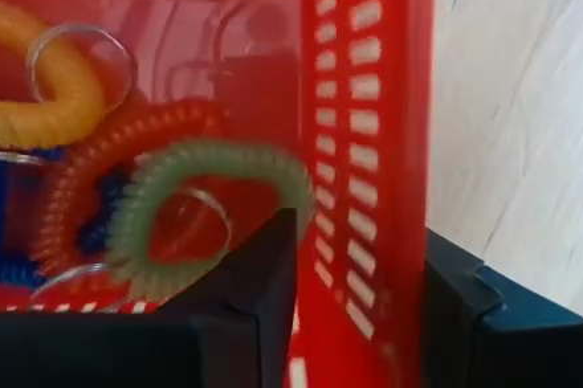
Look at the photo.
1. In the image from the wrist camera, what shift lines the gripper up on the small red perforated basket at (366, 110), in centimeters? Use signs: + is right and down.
0.4, -3.3
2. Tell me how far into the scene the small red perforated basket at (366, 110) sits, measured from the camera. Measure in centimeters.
9.0
